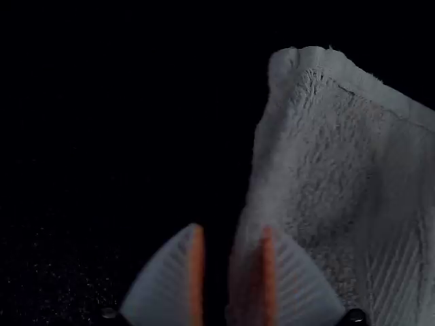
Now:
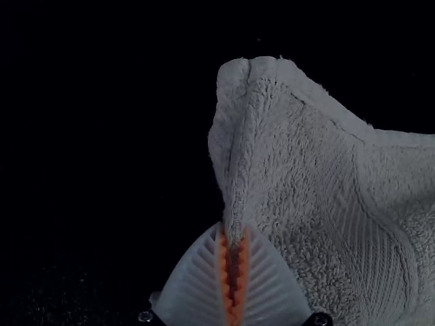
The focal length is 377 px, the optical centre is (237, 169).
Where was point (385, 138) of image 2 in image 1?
out of view
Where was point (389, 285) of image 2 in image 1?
out of view
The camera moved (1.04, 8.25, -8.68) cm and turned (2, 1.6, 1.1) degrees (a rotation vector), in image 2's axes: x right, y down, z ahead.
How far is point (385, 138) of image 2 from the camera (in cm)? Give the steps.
Same point in image 1: out of view, so can't triangulate
Estimated depth: about 16.5 cm
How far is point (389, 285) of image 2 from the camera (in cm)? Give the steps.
Same point in image 1: out of view, so can't triangulate
Estimated depth: about 14.9 cm
